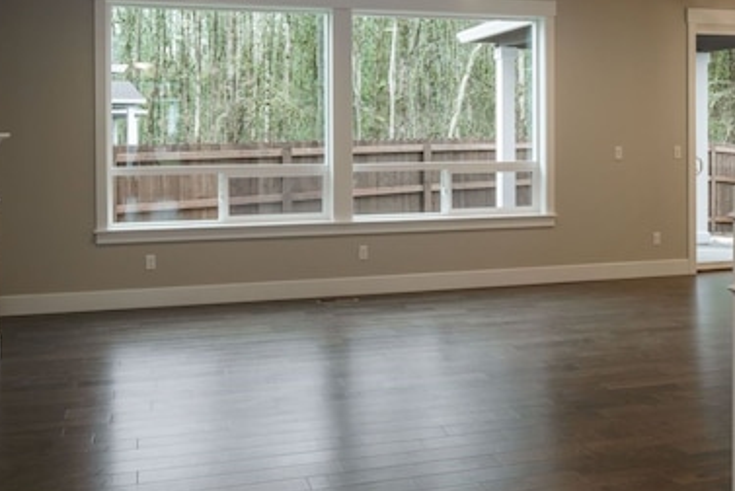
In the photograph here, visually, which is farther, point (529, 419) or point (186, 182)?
point (186, 182)

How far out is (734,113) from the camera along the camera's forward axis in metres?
9.82

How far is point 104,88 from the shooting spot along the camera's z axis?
7751mm

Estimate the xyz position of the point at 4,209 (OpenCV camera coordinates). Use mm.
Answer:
(-2697, -262, 7602)

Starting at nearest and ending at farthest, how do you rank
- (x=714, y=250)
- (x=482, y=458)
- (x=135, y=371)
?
1. (x=482, y=458)
2. (x=135, y=371)
3. (x=714, y=250)

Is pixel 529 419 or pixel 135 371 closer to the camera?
pixel 529 419

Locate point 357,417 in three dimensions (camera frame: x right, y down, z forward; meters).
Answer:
(-0.04, 0.76, 4.35)

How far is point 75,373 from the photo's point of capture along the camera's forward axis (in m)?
5.43

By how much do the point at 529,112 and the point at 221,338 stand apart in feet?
12.7

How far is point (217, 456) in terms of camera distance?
3.83 meters

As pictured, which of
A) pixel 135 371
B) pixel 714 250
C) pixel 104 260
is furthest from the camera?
pixel 714 250

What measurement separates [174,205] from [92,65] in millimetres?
1215

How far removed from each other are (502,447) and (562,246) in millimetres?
5255

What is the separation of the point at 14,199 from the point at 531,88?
440cm

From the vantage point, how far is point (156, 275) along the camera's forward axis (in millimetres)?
7897

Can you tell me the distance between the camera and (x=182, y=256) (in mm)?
7949

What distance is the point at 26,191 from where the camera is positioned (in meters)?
7.64

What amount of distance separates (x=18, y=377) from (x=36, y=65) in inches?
121

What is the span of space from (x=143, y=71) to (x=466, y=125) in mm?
2763

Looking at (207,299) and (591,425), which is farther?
(207,299)

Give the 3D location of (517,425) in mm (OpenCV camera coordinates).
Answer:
(635, 762, 4173)

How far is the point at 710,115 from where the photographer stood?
10000mm

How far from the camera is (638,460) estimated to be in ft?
11.9
